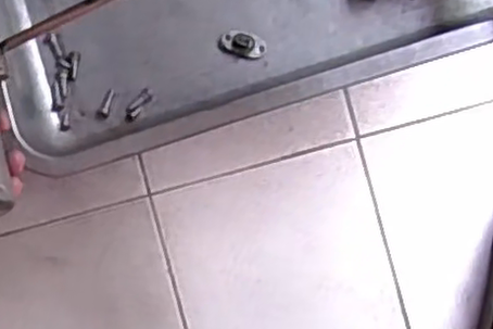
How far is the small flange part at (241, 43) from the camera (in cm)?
50.6
